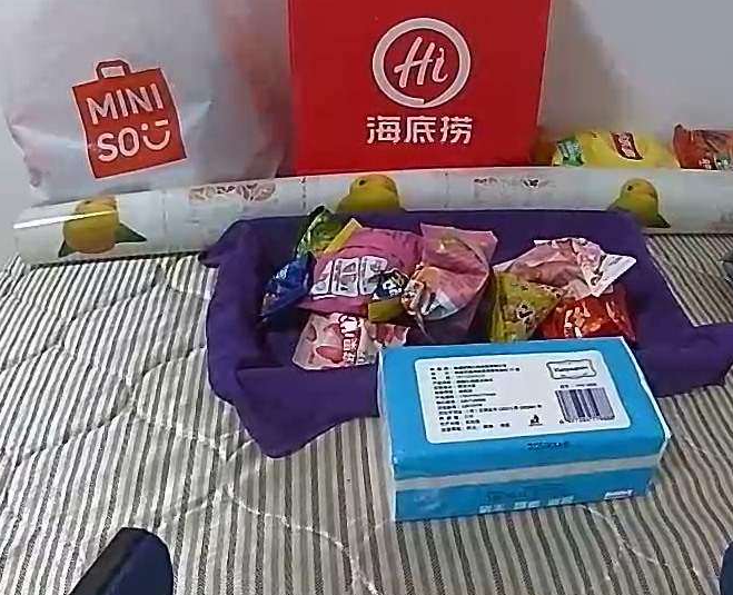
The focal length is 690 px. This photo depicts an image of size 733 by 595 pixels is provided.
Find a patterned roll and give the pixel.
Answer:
[477, 190]

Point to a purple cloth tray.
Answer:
(681, 337)

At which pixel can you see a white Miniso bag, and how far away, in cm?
[124,60], 51.8 cm

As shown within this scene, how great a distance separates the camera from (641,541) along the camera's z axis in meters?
0.350

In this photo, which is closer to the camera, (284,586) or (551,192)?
(284,586)

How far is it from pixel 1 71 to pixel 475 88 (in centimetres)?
42.7

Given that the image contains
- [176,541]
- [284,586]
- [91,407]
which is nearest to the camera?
[284,586]

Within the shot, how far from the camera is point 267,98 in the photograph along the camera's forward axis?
0.623 metres

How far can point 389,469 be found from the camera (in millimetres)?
359

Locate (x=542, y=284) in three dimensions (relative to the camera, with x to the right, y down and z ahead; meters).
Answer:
(0.131, -0.011, 0.501)

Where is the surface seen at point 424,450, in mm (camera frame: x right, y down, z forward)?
(29, 79, 343)

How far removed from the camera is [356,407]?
1.396ft

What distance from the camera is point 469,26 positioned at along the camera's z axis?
55.0 cm

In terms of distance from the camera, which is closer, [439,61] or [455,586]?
[455,586]

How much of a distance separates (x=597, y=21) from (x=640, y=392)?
0.476m

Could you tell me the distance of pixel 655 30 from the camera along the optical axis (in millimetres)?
678

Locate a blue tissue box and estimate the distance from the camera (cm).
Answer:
(515, 422), 35.5 cm

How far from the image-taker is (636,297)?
515mm

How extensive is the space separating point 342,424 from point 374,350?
56mm

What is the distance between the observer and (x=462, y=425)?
353 millimetres

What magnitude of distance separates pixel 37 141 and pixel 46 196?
54 millimetres

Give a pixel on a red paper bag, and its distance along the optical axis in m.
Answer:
(418, 48), 0.561 m
